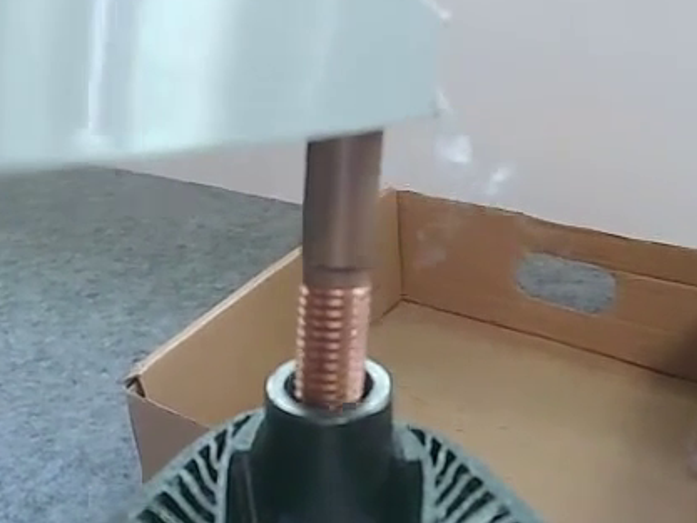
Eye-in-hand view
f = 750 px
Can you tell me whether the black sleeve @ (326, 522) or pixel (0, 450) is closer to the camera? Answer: The black sleeve @ (326, 522).
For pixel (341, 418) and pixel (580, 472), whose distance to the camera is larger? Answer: Pixel (580, 472).
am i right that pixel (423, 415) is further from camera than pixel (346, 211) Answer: Yes.
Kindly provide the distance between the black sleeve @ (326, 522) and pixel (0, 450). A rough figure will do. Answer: Around 25cm.
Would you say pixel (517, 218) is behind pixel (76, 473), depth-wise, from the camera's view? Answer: Yes.
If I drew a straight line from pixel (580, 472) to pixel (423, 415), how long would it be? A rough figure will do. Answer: Around 7cm.
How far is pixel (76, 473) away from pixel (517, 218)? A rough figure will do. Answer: Around 22cm.
